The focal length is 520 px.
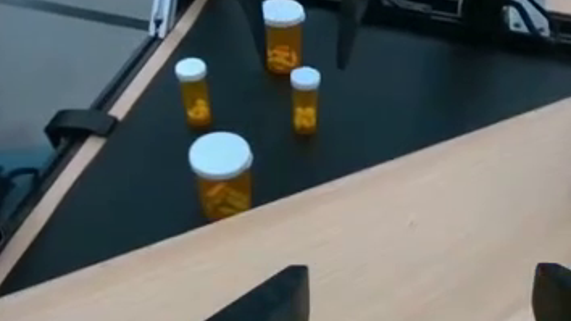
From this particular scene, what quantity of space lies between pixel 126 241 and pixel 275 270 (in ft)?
0.75

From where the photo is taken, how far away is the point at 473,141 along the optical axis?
11.72 inches

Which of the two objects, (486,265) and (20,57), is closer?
(486,265)

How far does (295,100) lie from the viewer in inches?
19.42

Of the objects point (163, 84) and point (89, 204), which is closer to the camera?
point (89, 204)

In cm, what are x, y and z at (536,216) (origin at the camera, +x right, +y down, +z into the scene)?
(13.2, 2.9, 25.6)

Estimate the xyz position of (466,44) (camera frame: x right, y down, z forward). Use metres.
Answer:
(0.226, -0.145, 0.629)

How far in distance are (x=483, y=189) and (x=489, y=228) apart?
2.7 cm

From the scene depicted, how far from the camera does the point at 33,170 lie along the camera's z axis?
483 millimetres

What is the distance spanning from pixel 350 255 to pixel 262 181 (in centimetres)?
23.8

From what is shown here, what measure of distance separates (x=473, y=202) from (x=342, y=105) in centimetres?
29.6

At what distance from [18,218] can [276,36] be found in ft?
0.94

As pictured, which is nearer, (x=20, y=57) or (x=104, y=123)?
(x=104, y=123)

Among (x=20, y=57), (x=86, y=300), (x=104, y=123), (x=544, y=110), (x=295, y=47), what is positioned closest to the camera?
(x=86, y=300)

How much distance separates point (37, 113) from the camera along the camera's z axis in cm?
186.2

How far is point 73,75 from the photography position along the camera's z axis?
2008 mm

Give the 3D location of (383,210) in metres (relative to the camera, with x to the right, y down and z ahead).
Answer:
(0.050, 0.026, 0.262)

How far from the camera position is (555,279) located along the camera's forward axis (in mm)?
87

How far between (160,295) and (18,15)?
2372 millimetres

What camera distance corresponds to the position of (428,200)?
0.27 metres

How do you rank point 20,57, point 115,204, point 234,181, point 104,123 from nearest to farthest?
point 234,181
point 115,204
point 104,123
point 20,57

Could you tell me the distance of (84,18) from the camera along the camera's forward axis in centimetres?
226.8

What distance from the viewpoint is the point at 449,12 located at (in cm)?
65.3
